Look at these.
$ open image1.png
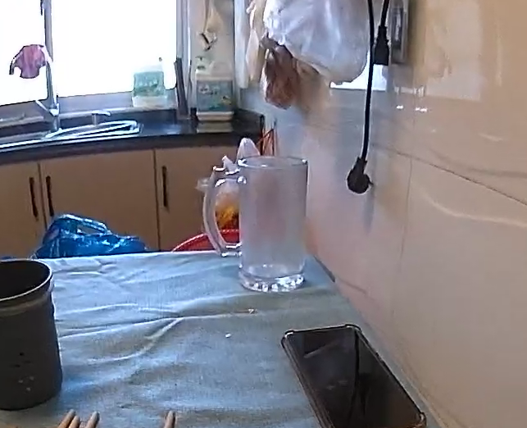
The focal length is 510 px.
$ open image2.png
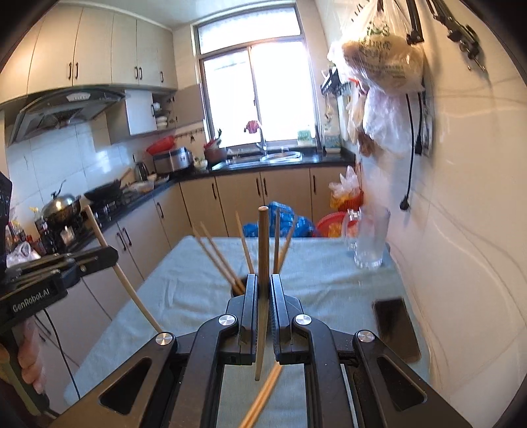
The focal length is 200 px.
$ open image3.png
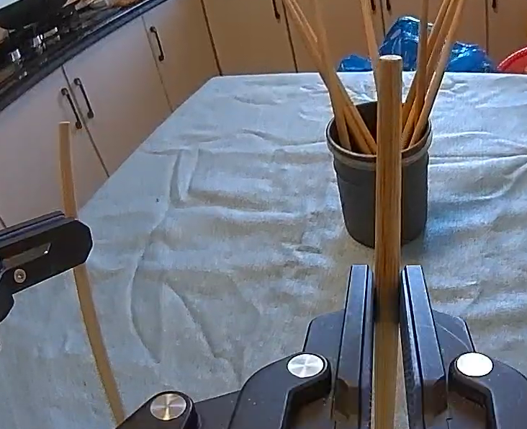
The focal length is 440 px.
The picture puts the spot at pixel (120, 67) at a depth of 130.8 cm.
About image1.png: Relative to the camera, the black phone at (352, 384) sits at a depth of 38.7 cm.
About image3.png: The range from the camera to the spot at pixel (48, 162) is 111.2 cm.
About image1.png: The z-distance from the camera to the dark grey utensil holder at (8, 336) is 32.5 cm.
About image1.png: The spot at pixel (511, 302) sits 46.1 cm from the camera.
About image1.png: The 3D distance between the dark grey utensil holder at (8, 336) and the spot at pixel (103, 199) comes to 125.2 cm.
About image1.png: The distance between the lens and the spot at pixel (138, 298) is 55.6 cm.
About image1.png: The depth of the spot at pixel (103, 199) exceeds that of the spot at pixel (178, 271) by 89.6 cm.
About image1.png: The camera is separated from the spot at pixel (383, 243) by 75.9 cm.
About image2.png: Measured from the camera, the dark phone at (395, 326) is 29.4 cm away.
